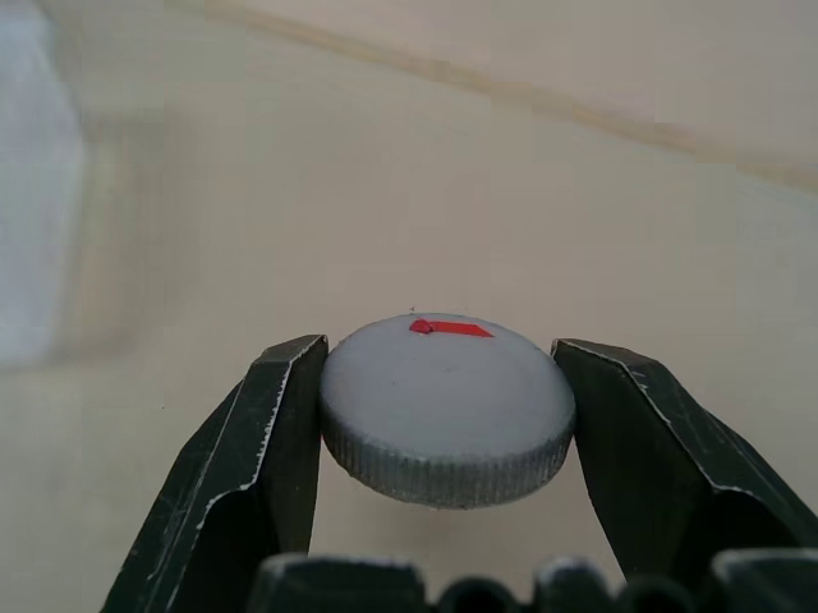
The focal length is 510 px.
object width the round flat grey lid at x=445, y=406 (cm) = 4
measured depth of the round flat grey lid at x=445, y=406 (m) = 0.08
